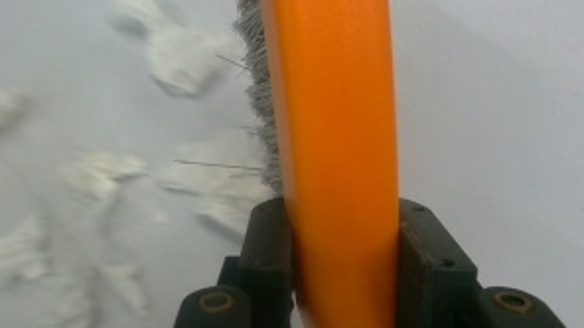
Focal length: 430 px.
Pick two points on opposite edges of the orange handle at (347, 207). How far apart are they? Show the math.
True size: about 2.2 cm
Endpoints: (289, 212), (397, 204)
Size in pixels = sqrt((397 - 289)^2 + (212 - 204)^2) = 108 px
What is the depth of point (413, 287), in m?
0.081
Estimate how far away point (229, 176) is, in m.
0.200
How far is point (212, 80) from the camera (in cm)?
21.7
